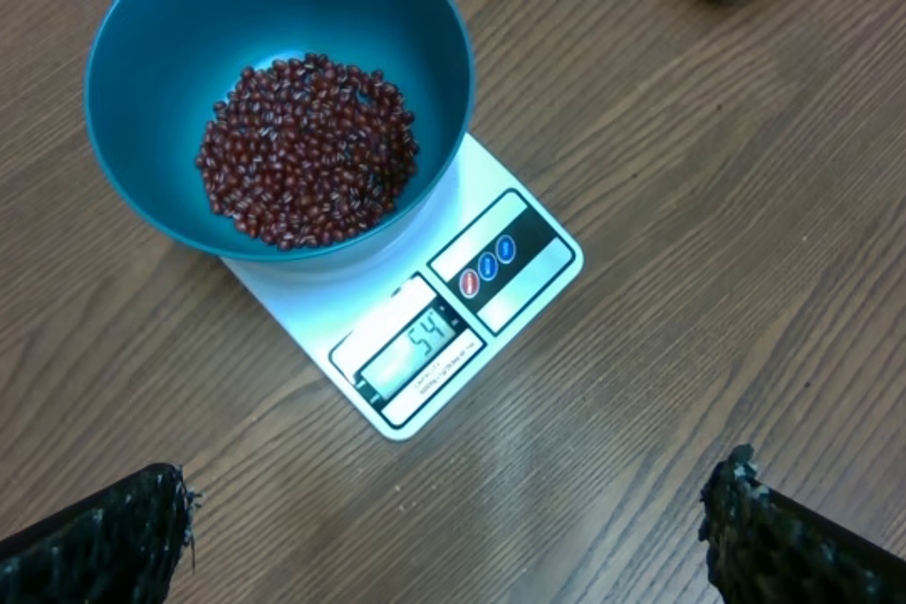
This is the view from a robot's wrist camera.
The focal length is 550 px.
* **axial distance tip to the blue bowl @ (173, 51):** 225 millimeters
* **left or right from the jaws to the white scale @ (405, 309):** left
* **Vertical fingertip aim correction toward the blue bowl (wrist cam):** up
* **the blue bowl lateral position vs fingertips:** 139 millimeters left
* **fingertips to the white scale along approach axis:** 195 millimeters
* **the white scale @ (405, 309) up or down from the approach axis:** down
